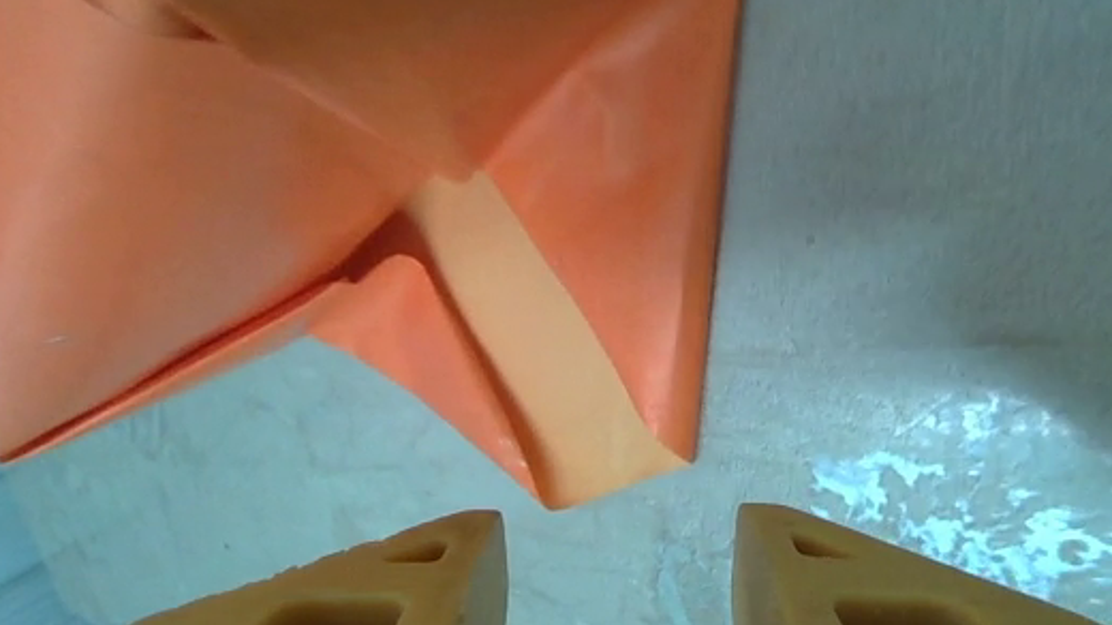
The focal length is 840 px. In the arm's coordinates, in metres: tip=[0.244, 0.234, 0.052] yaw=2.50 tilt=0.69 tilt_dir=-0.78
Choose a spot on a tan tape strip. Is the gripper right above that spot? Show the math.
Tan tape strip: pixel (527, 356)
Going straight down, the gripper lands at: (797, 398)
Offset right in the picture ≈ -0.055 m
Offset up in the picture ≈ -0.011 m (measured in the arm's xy plane; from this camera angle, the point appears above the landing spot)
Picture right, in the arm's axes = (cos(yaw), sin(yaw)) = (cos(2.50), sin(2.50)) = (-0.801, 0.598)
Picture up, in the arm's axes = (-sin(yaw), cos(yaw)) = (-0.598, -0.801)
Move = offset right × picture right + offset up × picture up = -0.055 × (-0.801, 0.598) + (-0.011) × (-0.598, -0.801) = (0.051, -0.024) m
Target = tip + move = (0.244, 0.234) + (0.051, -0.024) = (0.295, 0.210) m
Distance to move = √(0.051² + (-0.024)²) = 0.056 m
Lined up (within 0.02 m)? 0.056 ≥ 0.02, so no
